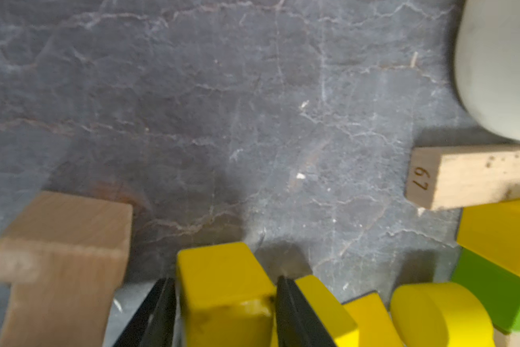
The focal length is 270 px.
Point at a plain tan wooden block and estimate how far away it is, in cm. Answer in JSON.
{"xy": [458, 177], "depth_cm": 11.8}
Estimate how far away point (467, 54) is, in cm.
10.9
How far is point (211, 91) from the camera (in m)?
0.09
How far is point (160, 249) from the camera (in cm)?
9.9
